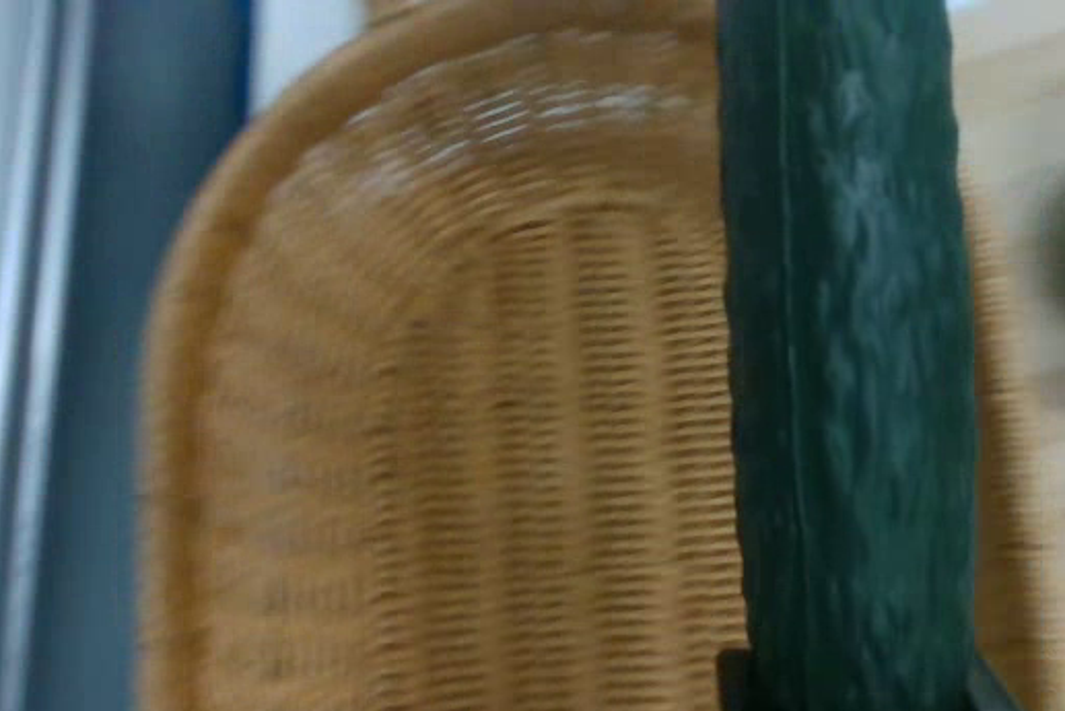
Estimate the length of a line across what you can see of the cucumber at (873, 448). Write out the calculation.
Actual size ≈ 2.9 cm
Endpoints: (736, 455), (977, 444)
Apparent size = sqrt((977 - 736)^2 + (455 - 444)^2) = 241 px
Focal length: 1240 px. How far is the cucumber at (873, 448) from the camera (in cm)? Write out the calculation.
Distance from the camera = focal length * actual size / apparent size = 1240 * 2.9 / 241 = 14.9 cm
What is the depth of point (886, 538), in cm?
14.4
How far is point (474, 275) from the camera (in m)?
0.454
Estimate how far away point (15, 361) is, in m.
0.609
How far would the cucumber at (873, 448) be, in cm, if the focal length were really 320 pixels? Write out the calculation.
Distance from the camera = focal length * actual size / apparent size = 320 * 2.9 / 241 = 3.9 cm
